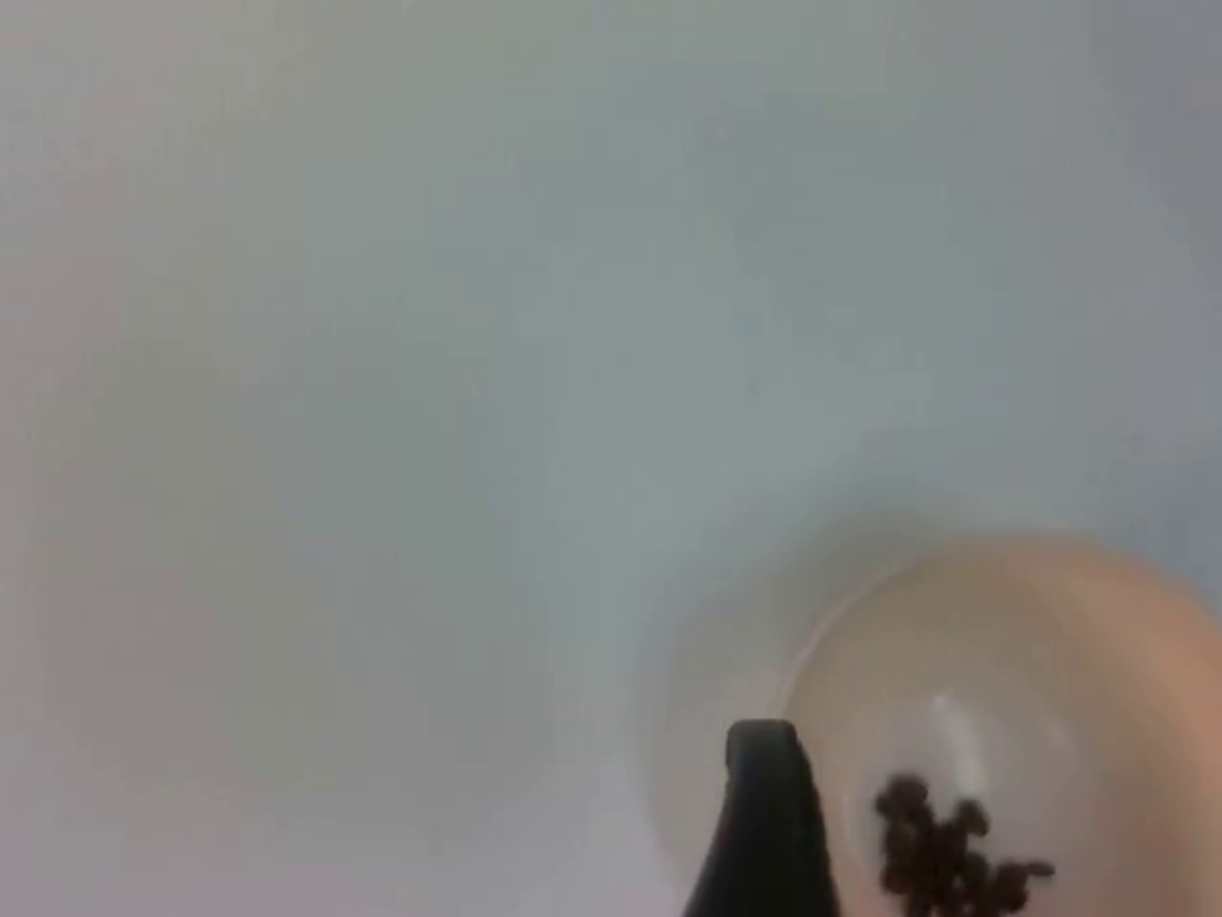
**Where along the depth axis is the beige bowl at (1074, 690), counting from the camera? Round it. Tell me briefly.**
The camera is 38 cm from the beige bowl at (1074, 690).

